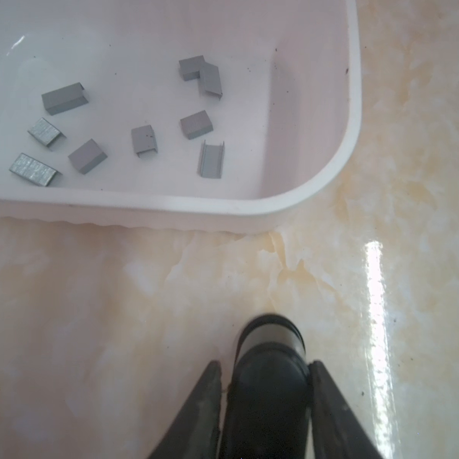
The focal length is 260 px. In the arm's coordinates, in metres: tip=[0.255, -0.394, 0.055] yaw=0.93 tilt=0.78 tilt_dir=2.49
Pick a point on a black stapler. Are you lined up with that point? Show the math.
Black stapler: pixel (270, 397)
Where the gripper would land if lowered vertically: (261, 377)
Offset right in the image ≈ 0.003 m
Offset up in the image ≈ -0.002 m
Image right, in the arm's axes = (cos(yaw), sin(yaw)) = (cos(0.93), sin(0.93)) = (0.598, 0.802)
Image up, in the arm's axes = (-sin(yaw), cos(yaw)) = (-0.802, 0.598)
Move = offset right * image right + offset up * image up = 0.003 * (0.598, 0.802) + (-0.002) * (-0.802, 0.598) = (0.003, 0.001) m
Goal = tip + move = (0.255, -0.394) + (0.003, 0.001) = (0.258, -0.393) m
Length of the move = sqrt(0.003^2 + 0.001^2) = 0.003 m
Lined up (within 0.02 m)? 0.003 < 0.02, so yes
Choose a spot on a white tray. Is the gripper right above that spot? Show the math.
White tray: pixel (352, 119)
Where the gripper would land if lowered vertically: (261, 377)
Offset right in the image ≈ 0.038 m
Offset up in the image ≈ 0.093 m
Image right, in the arm's axes = (cos(yaw), sin(yaw)) = (cos(0.93), sin(0.93)) = (0.598, 0.802)
Image up, in the arm's axes = (-sin(yaw), cos(yaw)) = (-0.802, 0.598)
Move = offset right * image right + offset up * image up = 0.038 * (0.598, 0.802) + 0.093 * (-0.802, 0.598) = (-0.052, 0.086) m
Goal = tip + move = (0.255, -0.394) + (-0.052, 0.086) = (0.203, -0.308) m
Length of the move = sqrt((-0.052)^2 + 0.086^2) = 0.100 m
Lined up (within 0.02 m)? 0.100 >= 0.02, so no
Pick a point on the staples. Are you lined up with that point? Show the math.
Staples: pixel (144, 139)
Where the gripper would land if lowered vertically: (261, 377)
Offset right in the image ≈ -0.075 m
Offset up in the image ≈ 0.125 m
Image right, in the arm's axes = (cos(yaw), sin(yaw)) = (cos(0.93), sin(0.93)) = (0.598, 0.802)
Image up, in the arm's axes = (-sin(yaw), cos(yaw)) = (-0.802, 0.598)
Move = offset right * image right + offset up * image up = -0.075 * (0.598, 0.802) + 0.125 * (-0.802, 0.598) = (-0.145, 0.015) m
Goal = tip + move = (0.255, -0.394) + (-0.145, 0.015) = (0.110, -0.379) m
Length of the move = sqrt((-0.145)^2 + 0.015^2) = 0.146 m
Lined up (within 0.02 m)? 0.146 >= 0.02, so no
